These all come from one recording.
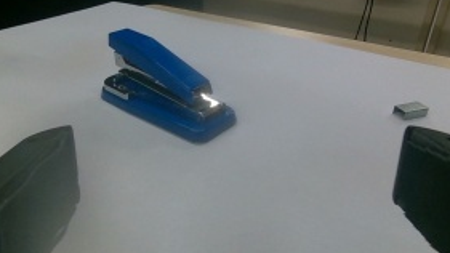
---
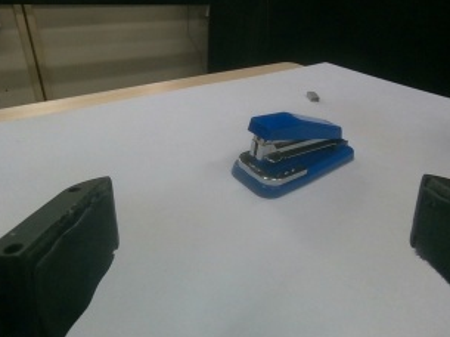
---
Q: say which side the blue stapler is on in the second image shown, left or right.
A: right
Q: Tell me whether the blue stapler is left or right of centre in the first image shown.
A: left
